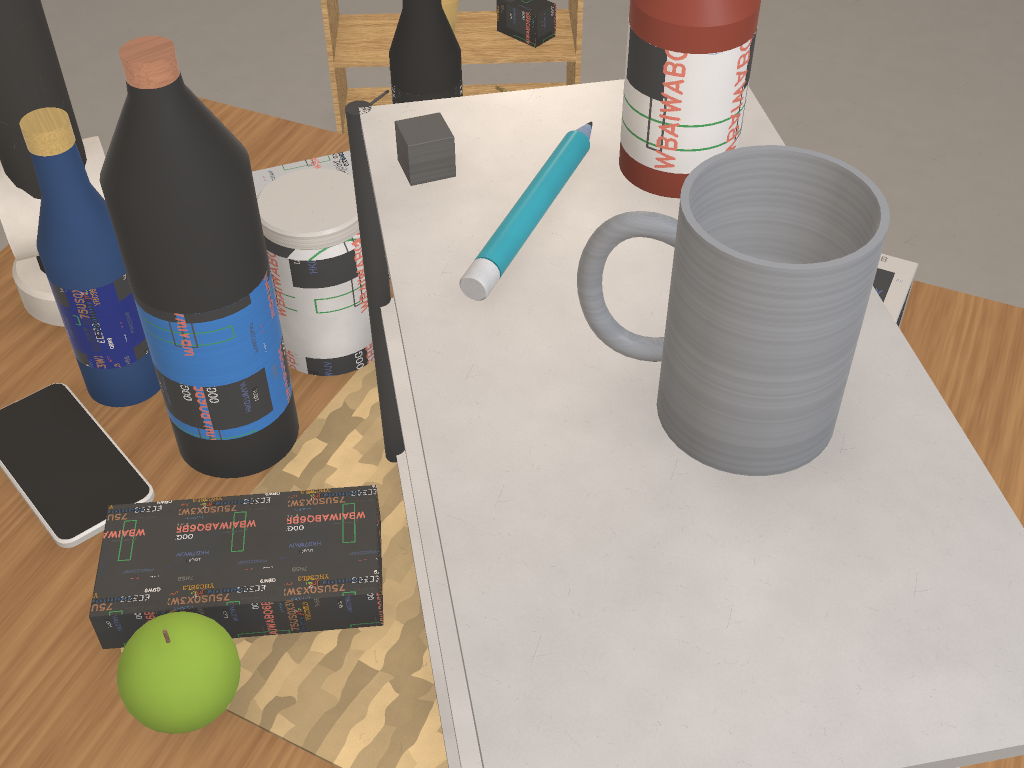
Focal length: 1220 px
Is the box located at (243, 563) or is the mug located at (748, 314) the farther one from the camera?

the box

Is it the marker located at (525, 215) or the bottle located at (198, 269) that's closer to the camera?

the marker

Is pixel (213, 355) further away from the camera than pixel (955, 374)? (Y/N)

N

